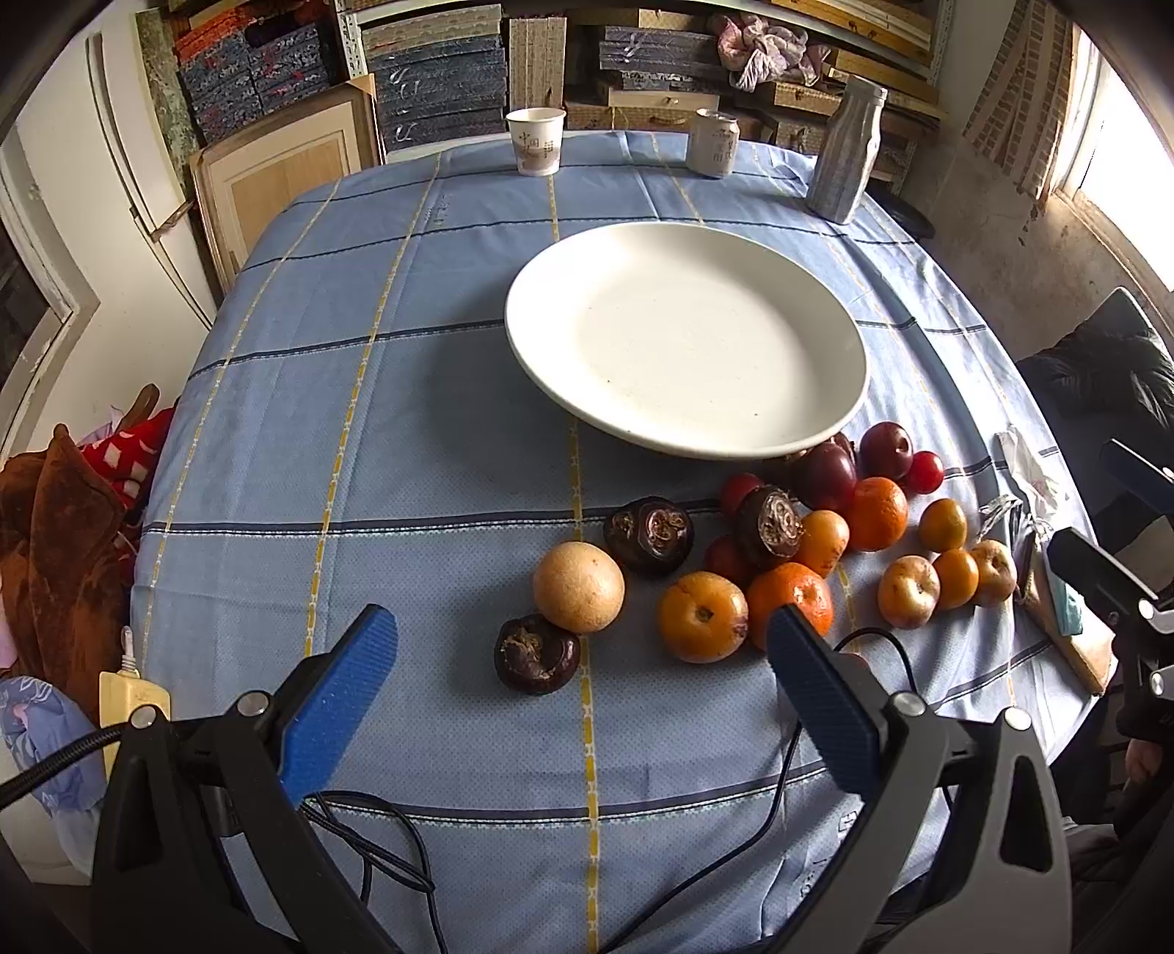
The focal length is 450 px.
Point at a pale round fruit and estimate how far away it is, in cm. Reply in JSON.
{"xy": [578, 585], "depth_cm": 19.9}
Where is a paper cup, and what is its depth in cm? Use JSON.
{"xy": [538, 141], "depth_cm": 42.6}
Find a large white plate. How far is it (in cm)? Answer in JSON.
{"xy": [844, 323], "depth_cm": 28.4}
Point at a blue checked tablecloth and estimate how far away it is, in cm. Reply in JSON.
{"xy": [412, 412], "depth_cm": 28.9}
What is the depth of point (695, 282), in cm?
34.3
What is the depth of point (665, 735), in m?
0.198
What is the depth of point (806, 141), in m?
0.997
